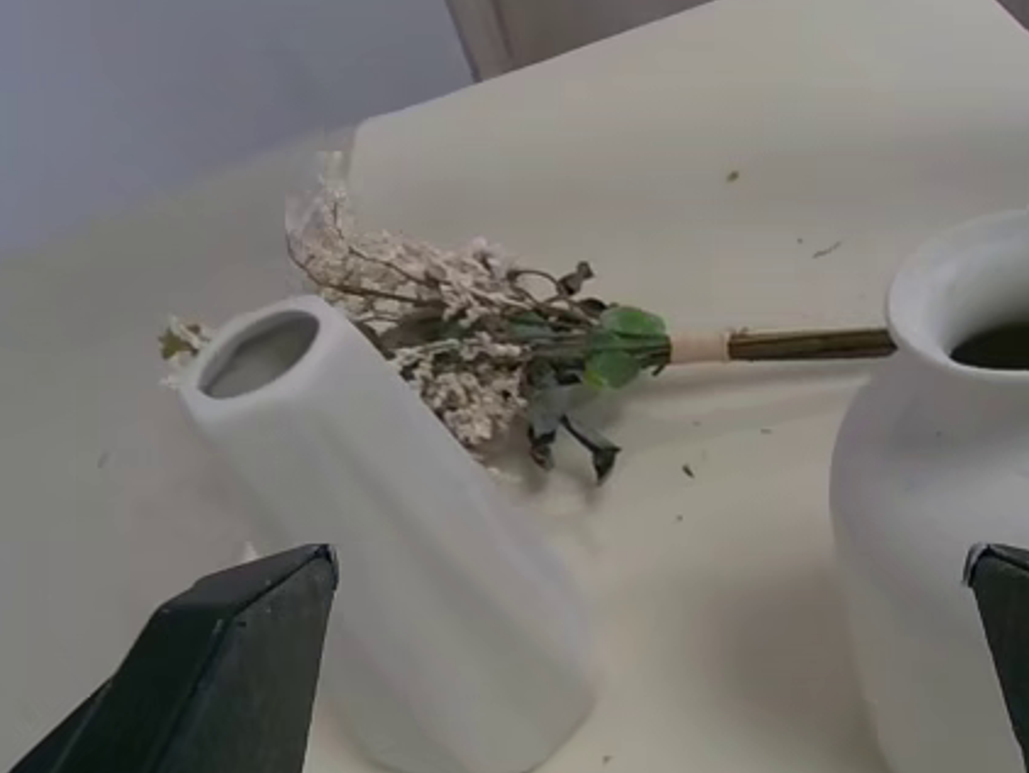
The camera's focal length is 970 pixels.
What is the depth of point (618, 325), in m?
0.344
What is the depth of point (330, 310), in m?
0.227
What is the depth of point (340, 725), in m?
0.311
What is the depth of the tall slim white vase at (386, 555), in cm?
26.0
